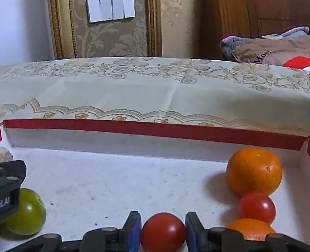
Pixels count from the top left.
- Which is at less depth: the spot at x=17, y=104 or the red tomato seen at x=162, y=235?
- the red tomato seen at x=162, y=235
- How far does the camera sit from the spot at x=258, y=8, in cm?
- approximately 113.6 cm
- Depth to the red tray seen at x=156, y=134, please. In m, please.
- approximately 0.238 m
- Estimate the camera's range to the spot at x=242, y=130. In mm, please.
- approximately 223 mm
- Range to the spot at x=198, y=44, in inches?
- approximately 46.2 in
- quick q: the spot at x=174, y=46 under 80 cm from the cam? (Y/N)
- N
